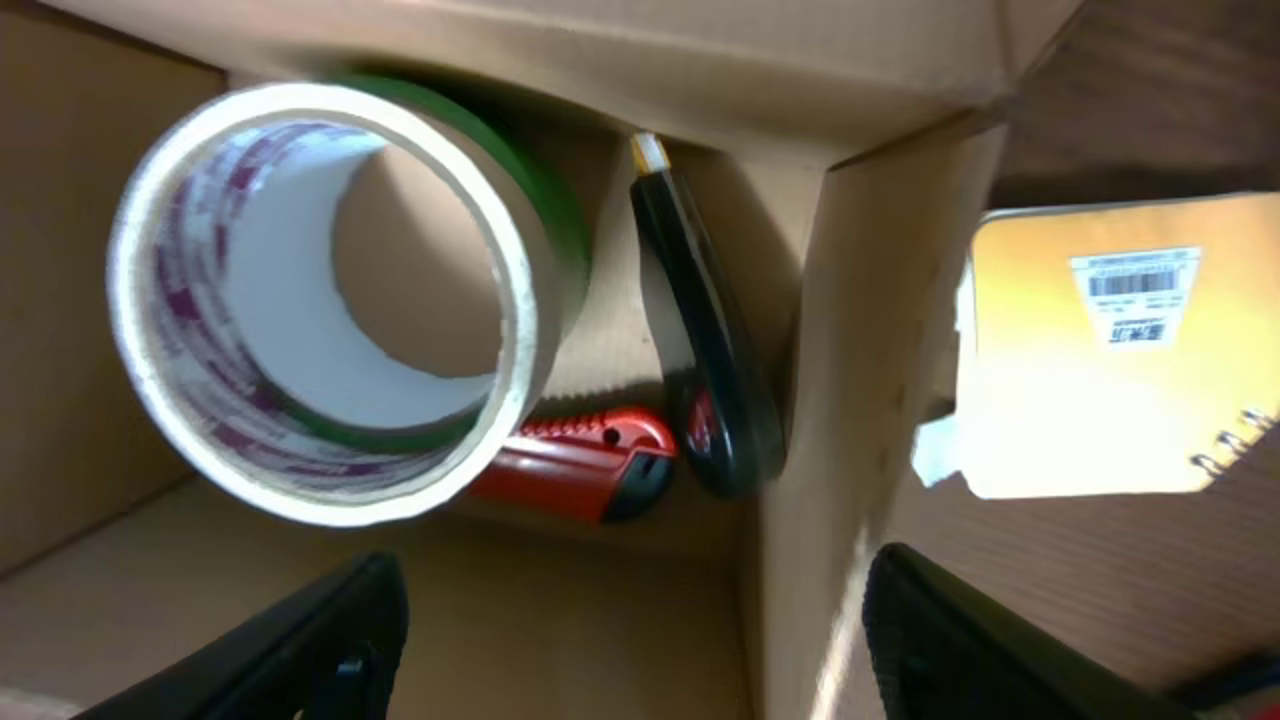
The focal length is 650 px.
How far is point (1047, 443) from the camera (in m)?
0.181
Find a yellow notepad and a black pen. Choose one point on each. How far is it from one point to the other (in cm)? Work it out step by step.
Yellow notepad: at (1111, 361), depth ≈ 17.3 cm
Black pen: at (689, 343), depth ≈ 16.3 cm
Gap across the image ≈ 11.4 cm
Depth gap = 17.3 - 16.3 = 1.0 cm
Distance = √(gap across the image² + depth gap²) = √(11.4² + 1.0²) = 11.4 cm
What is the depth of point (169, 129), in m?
0.186
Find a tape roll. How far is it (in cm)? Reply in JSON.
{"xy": [329, 301], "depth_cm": 19.8}
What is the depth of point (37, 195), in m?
0.155
